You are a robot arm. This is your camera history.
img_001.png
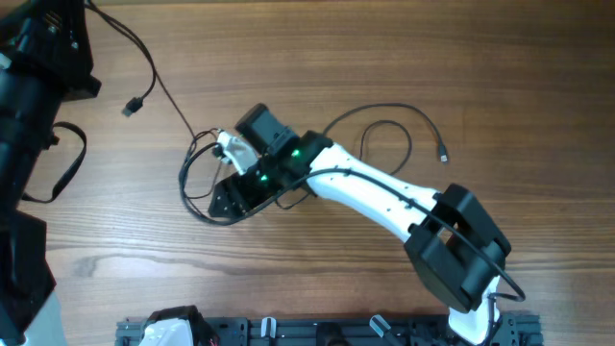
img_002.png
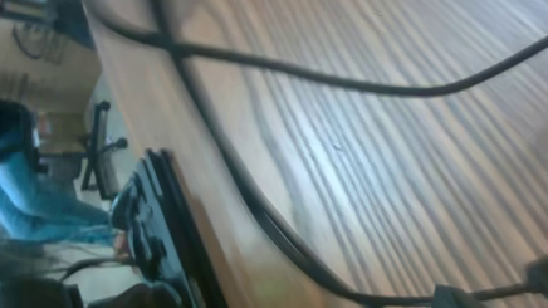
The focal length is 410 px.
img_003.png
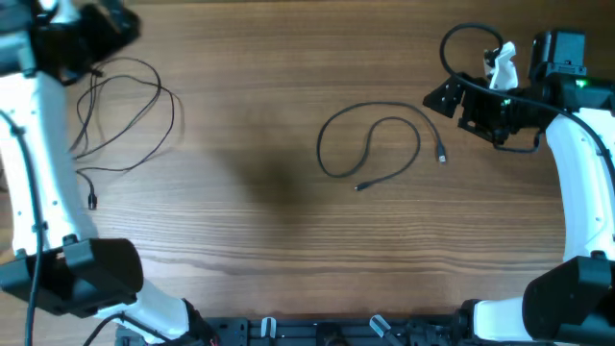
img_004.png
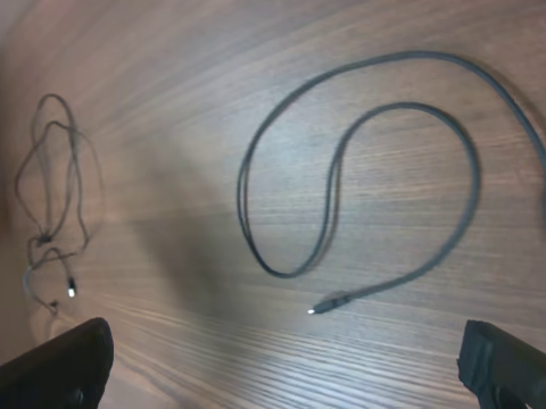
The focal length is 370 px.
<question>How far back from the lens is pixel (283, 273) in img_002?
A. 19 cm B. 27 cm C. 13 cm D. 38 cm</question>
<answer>B.</answer>
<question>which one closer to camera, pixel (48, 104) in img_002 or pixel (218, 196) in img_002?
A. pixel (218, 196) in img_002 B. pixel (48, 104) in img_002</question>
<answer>A.</answer>
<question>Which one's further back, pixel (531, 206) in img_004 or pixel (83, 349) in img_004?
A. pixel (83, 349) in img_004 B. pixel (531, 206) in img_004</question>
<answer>B.</answer>
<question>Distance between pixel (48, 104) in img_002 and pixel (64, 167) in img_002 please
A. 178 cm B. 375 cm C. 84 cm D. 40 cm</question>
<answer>D.</answer>
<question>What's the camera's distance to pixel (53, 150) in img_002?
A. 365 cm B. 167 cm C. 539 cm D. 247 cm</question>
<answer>D.</answer>
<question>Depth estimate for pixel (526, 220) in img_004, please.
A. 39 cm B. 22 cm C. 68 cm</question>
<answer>B.</answer>
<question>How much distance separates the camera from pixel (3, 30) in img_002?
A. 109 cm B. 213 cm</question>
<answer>B.</answer>
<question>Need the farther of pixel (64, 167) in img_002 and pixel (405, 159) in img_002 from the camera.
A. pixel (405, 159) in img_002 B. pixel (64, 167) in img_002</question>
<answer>B.</answer>
